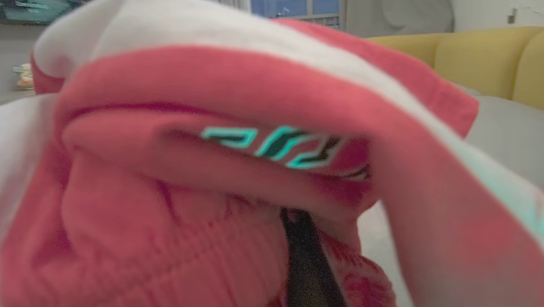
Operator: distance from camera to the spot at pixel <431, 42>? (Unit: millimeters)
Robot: The spot at pixel <431, 42> sits about 2528 millimeters away.
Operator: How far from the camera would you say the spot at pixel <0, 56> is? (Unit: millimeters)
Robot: Close to 1669 millimeters.
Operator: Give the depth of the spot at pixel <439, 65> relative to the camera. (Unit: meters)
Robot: It's roughly 2.403 meters from the lens.
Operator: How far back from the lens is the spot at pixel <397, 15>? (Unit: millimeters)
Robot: Estimated at 3128 millimeters.
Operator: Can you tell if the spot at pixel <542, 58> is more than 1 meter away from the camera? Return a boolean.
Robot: True
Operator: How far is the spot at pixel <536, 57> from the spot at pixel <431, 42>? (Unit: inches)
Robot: It's about 50.9 inches.
